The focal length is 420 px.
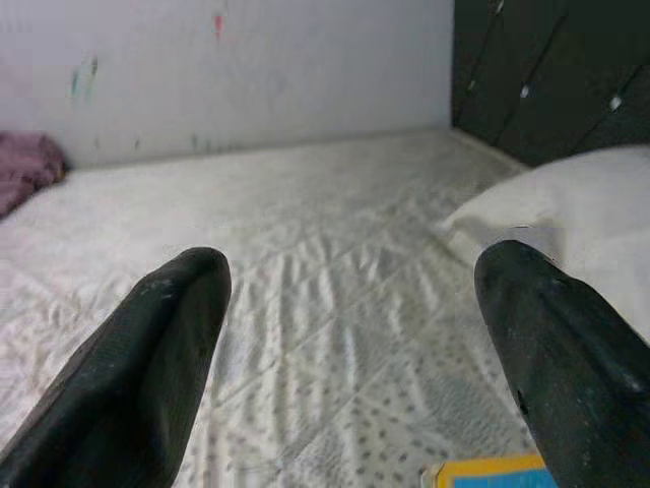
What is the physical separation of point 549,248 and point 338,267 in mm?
299

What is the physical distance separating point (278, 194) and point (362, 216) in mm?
233

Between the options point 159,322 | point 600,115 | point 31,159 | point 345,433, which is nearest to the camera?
point 159,322

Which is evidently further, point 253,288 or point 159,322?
point 253,288

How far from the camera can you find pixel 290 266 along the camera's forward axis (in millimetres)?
644

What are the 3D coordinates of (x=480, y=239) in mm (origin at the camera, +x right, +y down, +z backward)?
(199, -6, -533)

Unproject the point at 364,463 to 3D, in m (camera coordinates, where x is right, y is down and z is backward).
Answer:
(0.030, 0.183, -0.342)

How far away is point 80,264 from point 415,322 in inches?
23.07

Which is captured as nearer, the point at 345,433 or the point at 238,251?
the point at 345,433

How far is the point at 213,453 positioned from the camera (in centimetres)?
36.2

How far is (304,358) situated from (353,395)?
0.078 m

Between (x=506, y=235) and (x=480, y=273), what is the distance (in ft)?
1.396

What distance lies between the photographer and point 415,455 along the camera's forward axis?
0.344 meters

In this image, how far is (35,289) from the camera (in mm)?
657

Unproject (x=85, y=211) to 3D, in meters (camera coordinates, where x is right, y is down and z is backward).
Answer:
(-0.563, -0.075, -0.951)

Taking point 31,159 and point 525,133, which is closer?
point 525,133

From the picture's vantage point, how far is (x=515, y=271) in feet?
0.281

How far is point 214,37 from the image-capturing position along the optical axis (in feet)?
3.907

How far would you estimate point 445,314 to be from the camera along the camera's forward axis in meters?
0.510

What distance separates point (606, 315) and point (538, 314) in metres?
0.010

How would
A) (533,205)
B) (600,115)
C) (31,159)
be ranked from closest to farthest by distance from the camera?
(533,205)
(600,115)
(31,159)

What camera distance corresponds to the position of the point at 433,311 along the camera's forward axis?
0.518m

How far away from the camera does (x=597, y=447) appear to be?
6.2 cm
